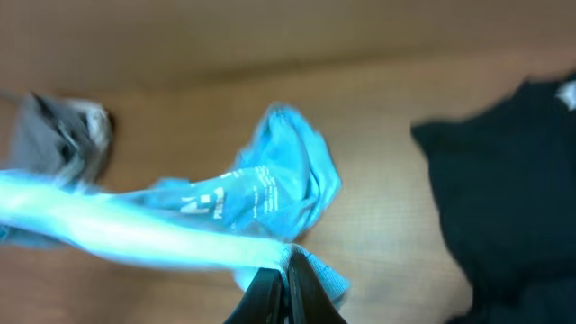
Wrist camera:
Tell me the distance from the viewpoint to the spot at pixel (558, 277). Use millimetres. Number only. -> 379
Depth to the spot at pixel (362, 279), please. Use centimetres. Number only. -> 47.2
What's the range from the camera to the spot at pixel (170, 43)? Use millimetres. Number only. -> 584
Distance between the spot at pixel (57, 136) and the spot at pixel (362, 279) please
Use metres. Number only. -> 0.678
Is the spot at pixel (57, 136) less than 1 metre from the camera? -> yes
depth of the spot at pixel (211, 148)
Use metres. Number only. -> 0.648
